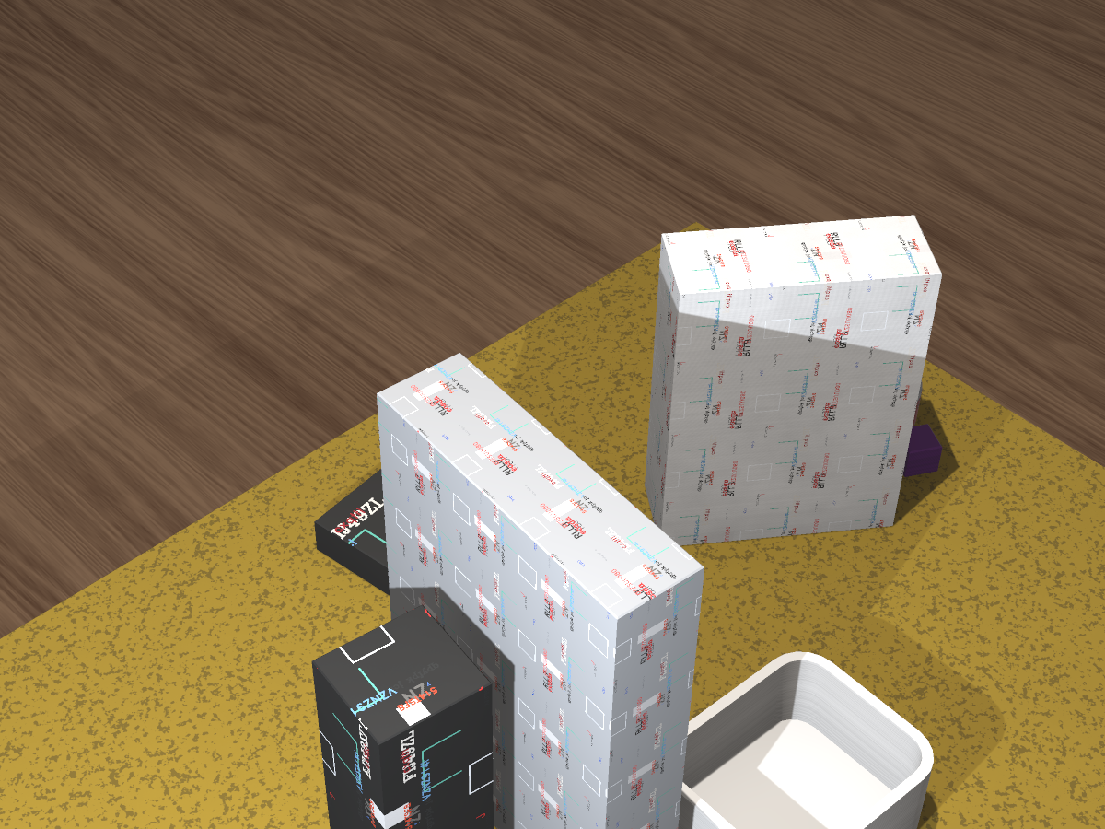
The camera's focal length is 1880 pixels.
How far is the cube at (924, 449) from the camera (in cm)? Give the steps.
Real span ≈ 3.4 cm
Edge pixels: (920, 474), (929, 427)
Apparent span = sqrt((929 - 920)^2 + (474 - 427)^2) = 48 px
Depth = focal length * real span / apparent span = 1880 * 3.4 / 48 = 133.2 cm
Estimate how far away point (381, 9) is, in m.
3.427
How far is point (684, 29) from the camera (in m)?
3.391
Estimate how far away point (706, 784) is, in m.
1.137
